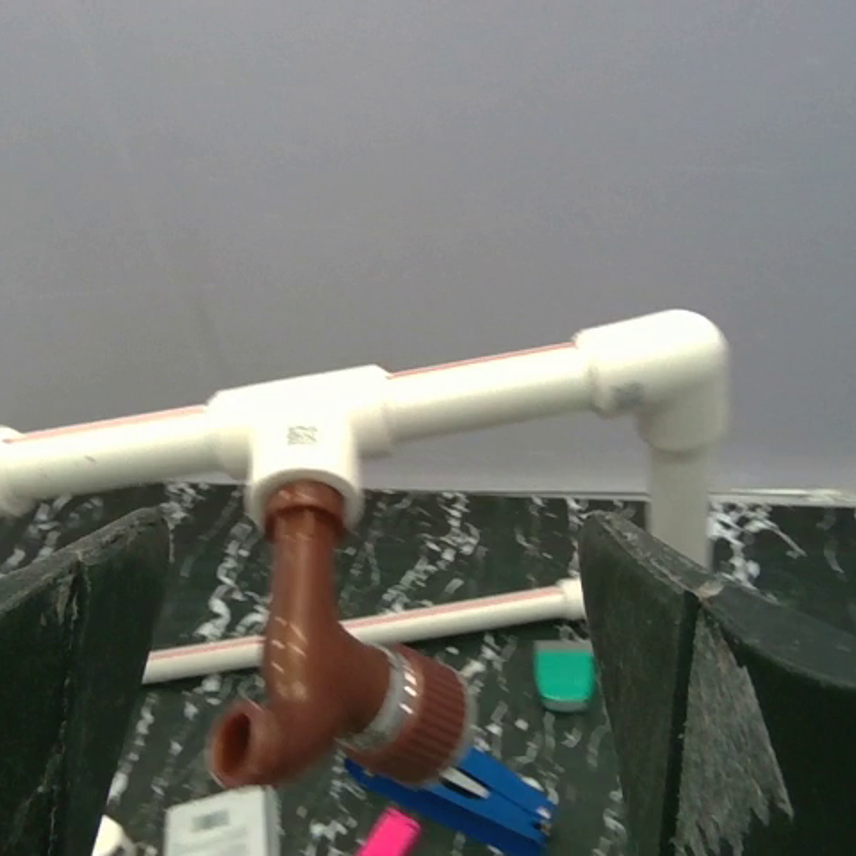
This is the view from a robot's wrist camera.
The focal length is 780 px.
distance camera to the tee near [300, 437]	10 inches
the brown faucet near [323, 669] left/right of gripper	Left
the tee near [300, 437] lateral displacement	Left by 1 inch
